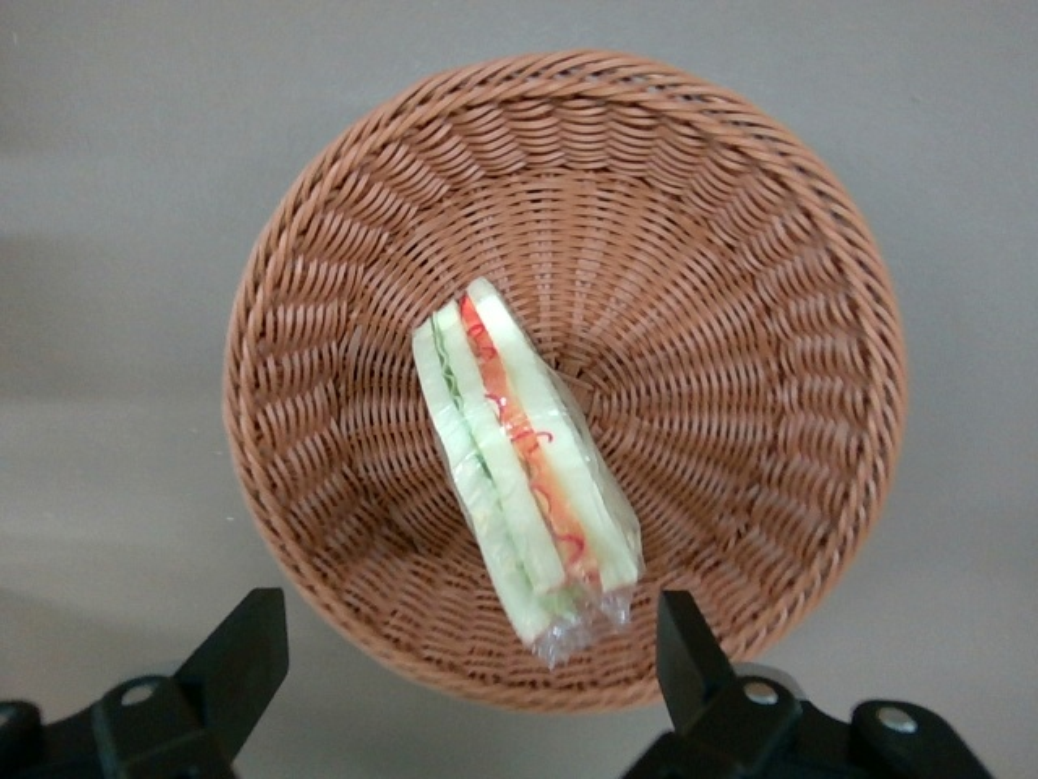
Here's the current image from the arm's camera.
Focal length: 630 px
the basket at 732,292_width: 29 cm
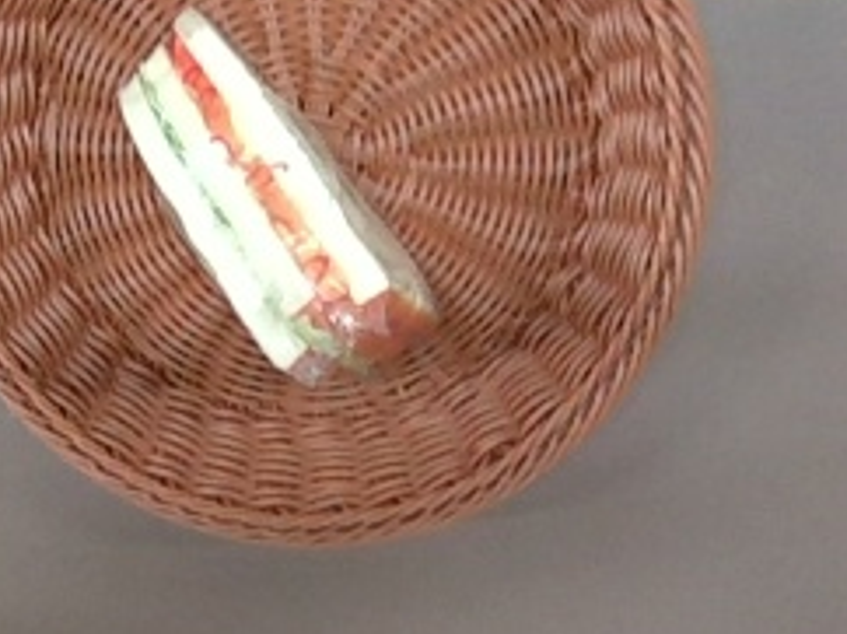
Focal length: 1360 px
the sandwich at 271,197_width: 6 cm
